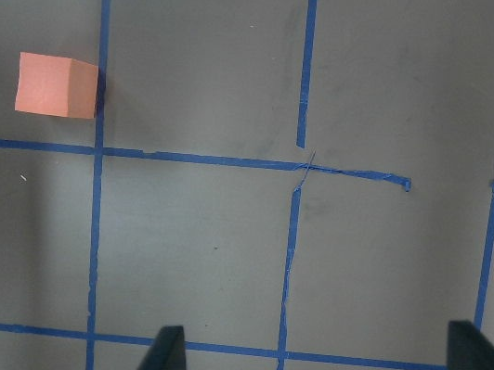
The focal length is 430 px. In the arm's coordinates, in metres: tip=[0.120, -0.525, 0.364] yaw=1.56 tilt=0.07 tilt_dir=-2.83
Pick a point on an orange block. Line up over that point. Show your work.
Orange block: at (58, 86)
Going straight down, the gripper lands at: (301, 215)
Gap right in the image ≈ -0.257 m
Gap up in the image ≈ 0.151 m
Image right, in the arm's axes = (cos(yaw), sin(yaw)) = (cos(1.56), sin(1.56)) = (0.011, 1.000)
Image up, in the arm's axes = (-sin(yaw), cos(yaw)) = (-1.000, 0.011)
Move = gap right × image right + gap up × image up = -0.257 × (0.011, 1.000) + 0.151 × (-1.000, 0.011) = (-0.154, -0.255) m
Goal = tip + move = (0.120, -0.525) + (-0.154, -0.255) = (-0.034, -0.780) m
Length of the move = √((-0.154)² + (-0.255)²) = 0.298 m
Already lined up (within 0.02 m)? 0.298 ≥ 0.02, so no
